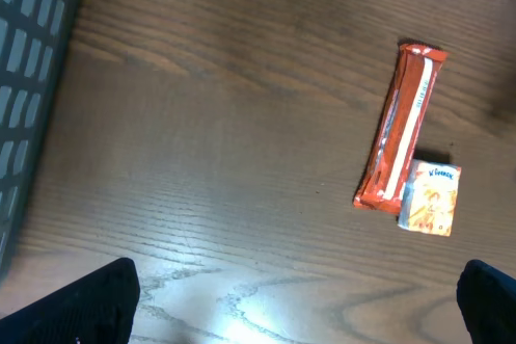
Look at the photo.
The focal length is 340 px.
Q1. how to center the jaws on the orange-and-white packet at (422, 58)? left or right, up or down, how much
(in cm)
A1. 13.0 cm right and 1.2 cm up.

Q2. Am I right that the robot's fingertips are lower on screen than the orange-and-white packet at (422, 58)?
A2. Yes.

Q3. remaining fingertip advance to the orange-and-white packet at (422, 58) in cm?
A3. Roughly 28.5 cm.

